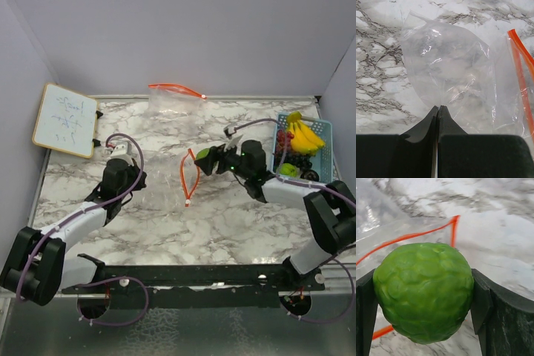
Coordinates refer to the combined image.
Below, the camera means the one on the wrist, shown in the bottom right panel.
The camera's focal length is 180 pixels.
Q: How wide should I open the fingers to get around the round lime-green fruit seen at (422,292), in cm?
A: around 6.3 cm
